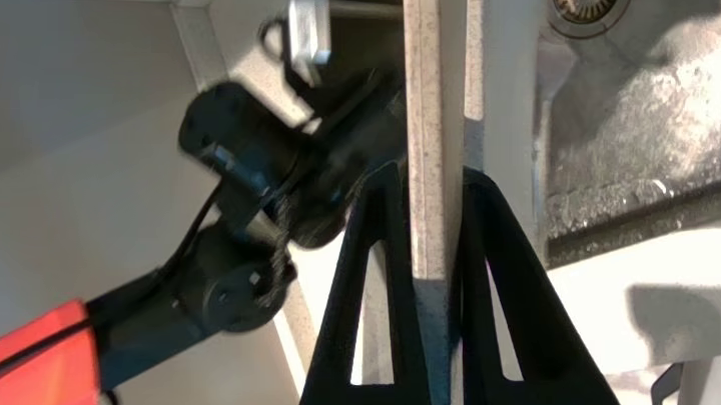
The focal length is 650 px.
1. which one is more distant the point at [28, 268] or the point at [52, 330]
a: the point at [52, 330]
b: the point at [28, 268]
b
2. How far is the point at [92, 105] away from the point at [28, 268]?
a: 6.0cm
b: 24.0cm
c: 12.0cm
b
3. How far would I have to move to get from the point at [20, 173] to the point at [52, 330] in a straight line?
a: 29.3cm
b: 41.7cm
b
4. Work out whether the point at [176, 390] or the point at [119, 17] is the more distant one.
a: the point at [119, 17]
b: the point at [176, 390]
a
